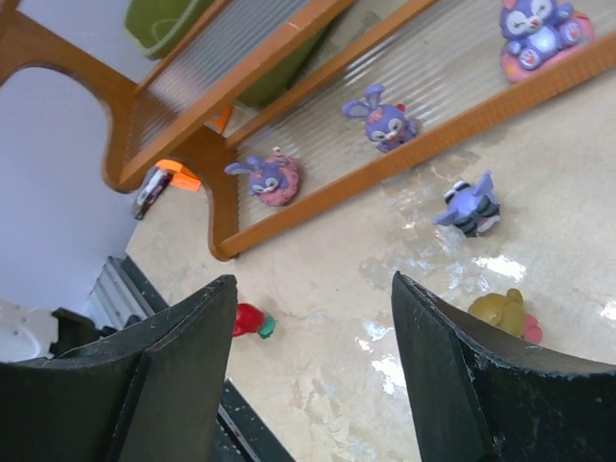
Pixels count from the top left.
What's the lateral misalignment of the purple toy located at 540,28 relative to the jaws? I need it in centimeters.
right 17

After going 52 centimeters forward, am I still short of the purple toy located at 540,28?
nope

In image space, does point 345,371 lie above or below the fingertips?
below

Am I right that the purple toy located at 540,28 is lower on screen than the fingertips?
nope

